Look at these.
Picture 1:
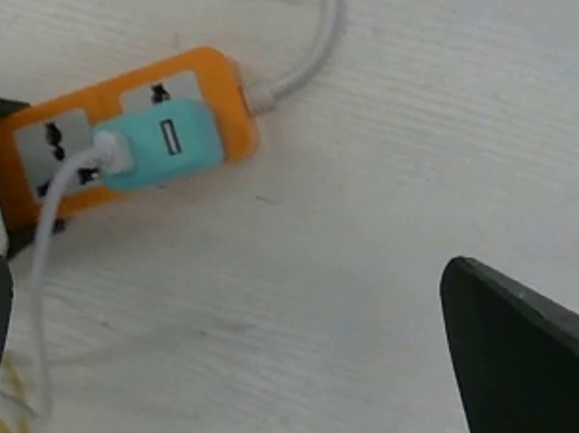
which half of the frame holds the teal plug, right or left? left
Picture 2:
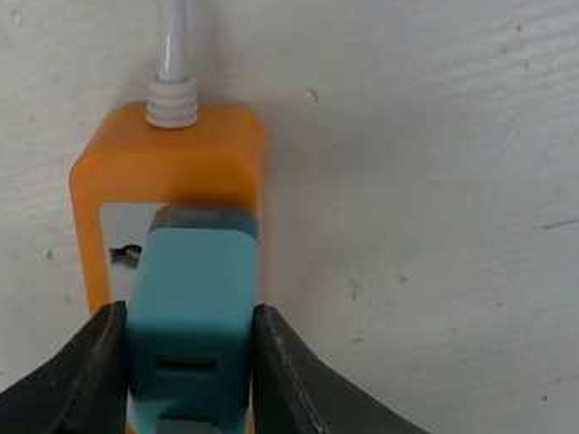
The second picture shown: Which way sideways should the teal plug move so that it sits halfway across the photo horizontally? right
